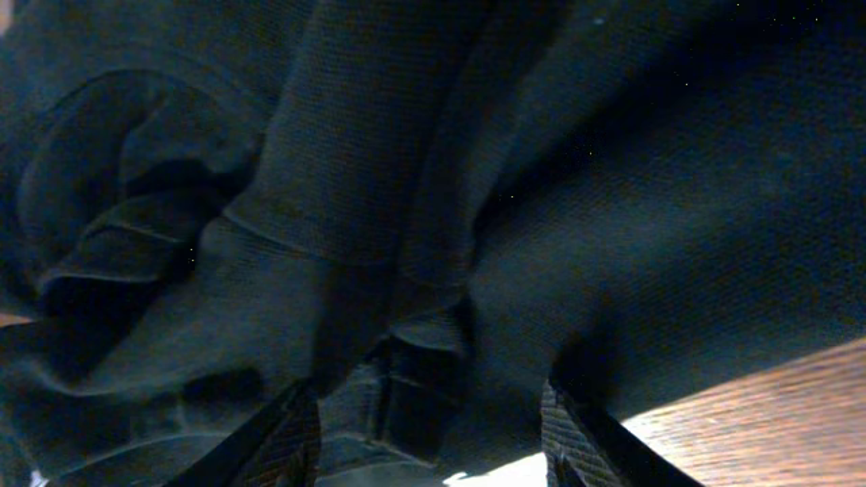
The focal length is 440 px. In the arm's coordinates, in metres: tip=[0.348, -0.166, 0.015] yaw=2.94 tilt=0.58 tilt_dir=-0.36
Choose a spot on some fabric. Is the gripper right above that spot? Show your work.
Fabric: at (416, 123)
Spot straight below the gripper: (455, 374)
Gap right in the picture ≈ -0.006 m
Gap up in the picture ≈ 0.057 m
Picture right, in the arm's axes = (cos(yaw), sin(yaw)) = (cos(2.94), sin(2.94)) = (-0.980, 0.200)
Picture up, in the arm's axes = (-sin(yaw), cos(yaw)) = (-0.200, -0.980)
Move = gap right * picture right + gap up * picture up = -0.006 * (-0.980, 0.200) + 0.057 * (-0.200, -0.980) = (-0.006, -0.057) m
Target = tip + move = (0.348, -0.166) + (-0.006, -0.057) = (0.342, -0.223) m
Length of the move = sqrt((-0.006)^2 + (-0.057)^2) = 0.057 m
Lined up (within 0.02 m)? 0.057 >= 0.02, so no
